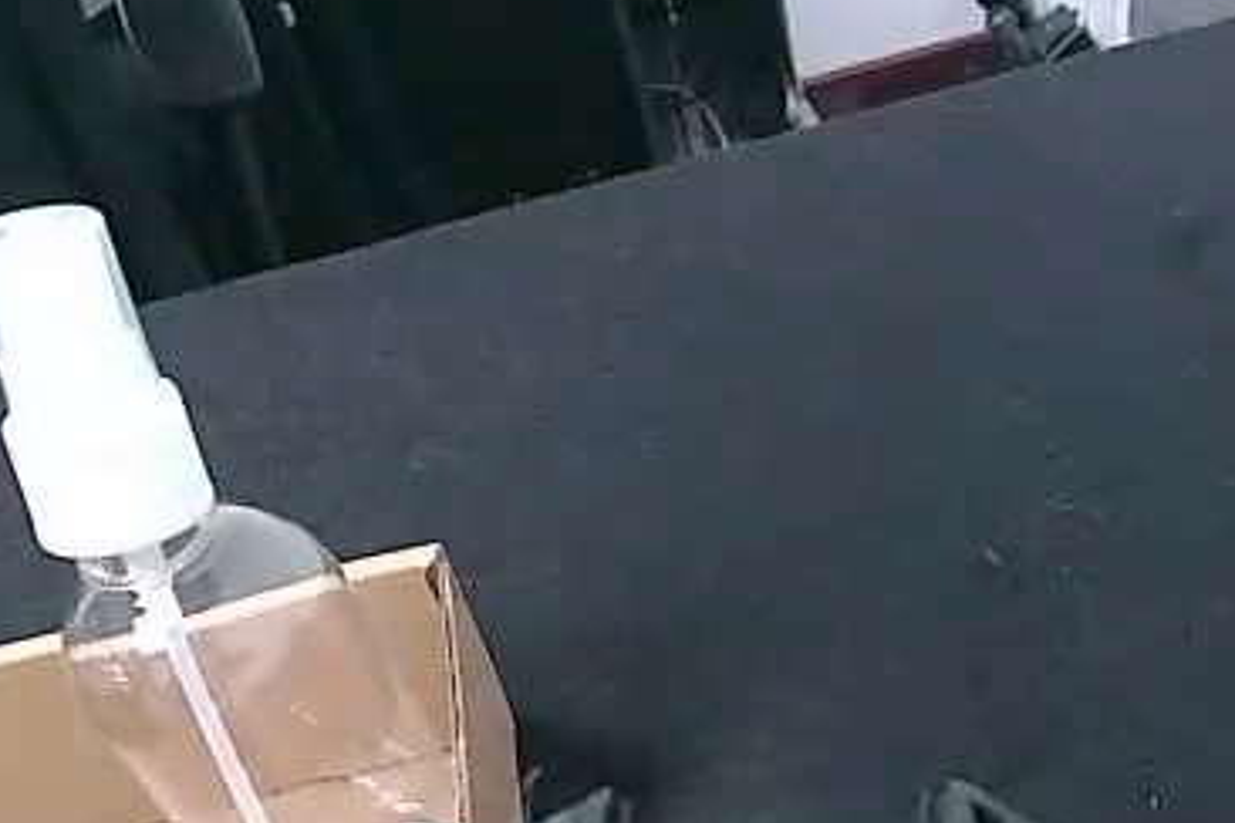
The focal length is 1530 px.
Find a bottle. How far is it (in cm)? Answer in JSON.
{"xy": [224, 659], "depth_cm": 20.8}
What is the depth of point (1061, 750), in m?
0.267
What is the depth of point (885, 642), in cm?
29.0
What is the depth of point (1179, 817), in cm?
25.3
